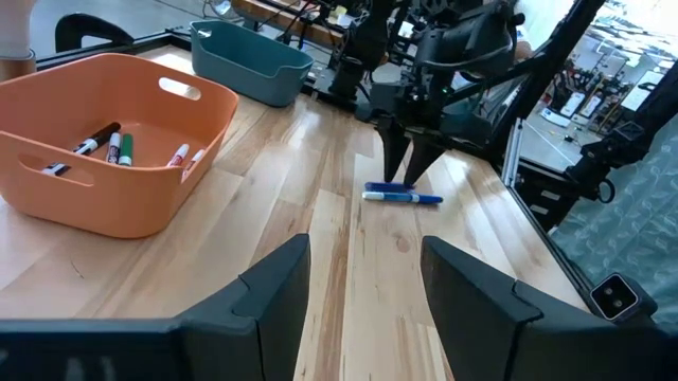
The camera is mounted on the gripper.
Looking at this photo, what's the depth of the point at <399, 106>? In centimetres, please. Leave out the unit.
40.4
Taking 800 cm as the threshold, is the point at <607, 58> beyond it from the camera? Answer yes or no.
No
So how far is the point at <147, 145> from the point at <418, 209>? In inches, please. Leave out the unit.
13.7
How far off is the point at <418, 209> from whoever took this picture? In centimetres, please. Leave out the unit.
48.4
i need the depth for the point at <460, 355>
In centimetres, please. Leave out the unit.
8.3
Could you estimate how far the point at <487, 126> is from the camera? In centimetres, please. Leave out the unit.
41.5
